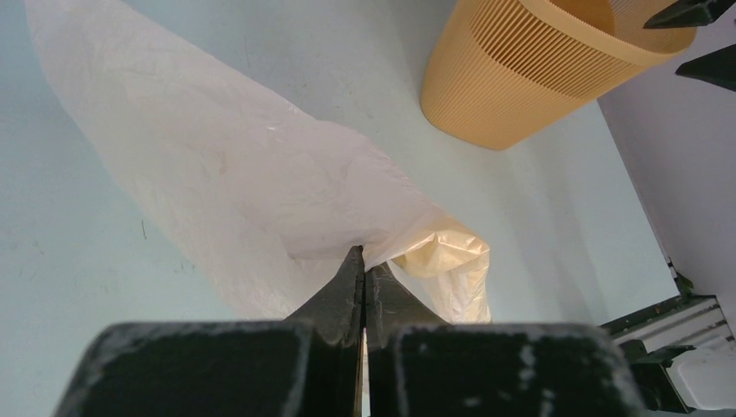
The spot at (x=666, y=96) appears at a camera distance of 70.8 centimeters.
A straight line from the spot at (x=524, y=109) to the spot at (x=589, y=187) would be 28.6 centimeters long.
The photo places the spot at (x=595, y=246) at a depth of 67.1 centimeters.
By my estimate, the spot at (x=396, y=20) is 69.2 centimeters from the camera.
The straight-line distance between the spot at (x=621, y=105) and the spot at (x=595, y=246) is 33.3 centimeters.
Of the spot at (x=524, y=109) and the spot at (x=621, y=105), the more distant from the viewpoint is the spot at (x=621, y=105).
